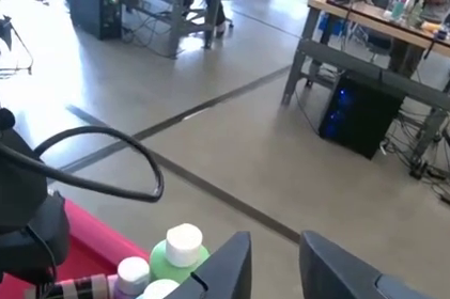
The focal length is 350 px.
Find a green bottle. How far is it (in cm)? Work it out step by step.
Position in the image: (181, 254)
Opposite edges: (152, 280), (200, 231)
Apparent size = √((200 − 152)² + (280 − 231)²) = 69 px
True size ≈ 5.4 cm
Depth = focal length × true size ÷ apparent size = 350 × 5.4 ÷ 69 = 27.4 cm
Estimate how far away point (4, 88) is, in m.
2.24
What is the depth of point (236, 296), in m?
0.07
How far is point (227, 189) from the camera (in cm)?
196.2
